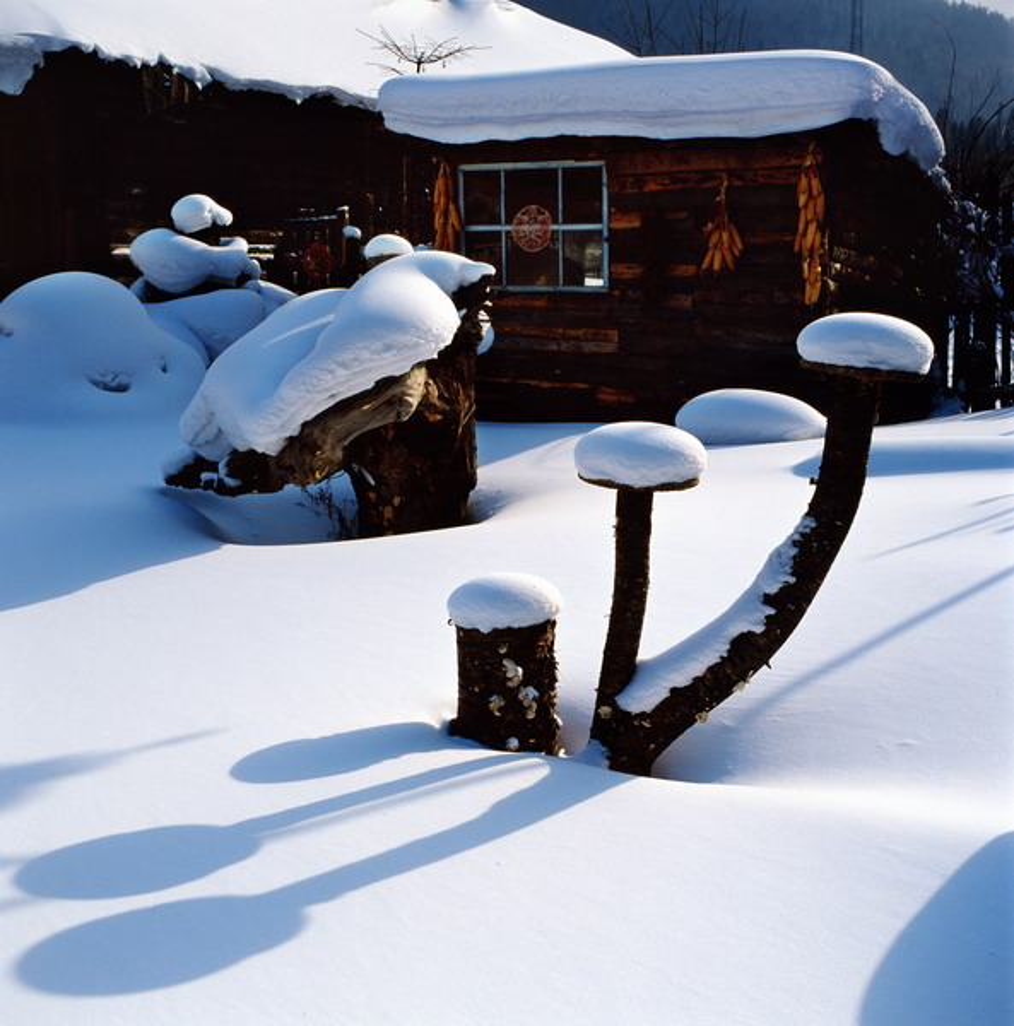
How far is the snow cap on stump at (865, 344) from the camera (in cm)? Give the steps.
Endpoints: (797, 337), (935, 350)
Real size ≈ 30.2 cm
Apparent size = √((935 - 797)² + (350 - 337)²) = 139 px
Focal length ≈ 1030 px
Depth = focal length · real size / apparent size = 1030 · 30.2 / 139 = 223.8 cm
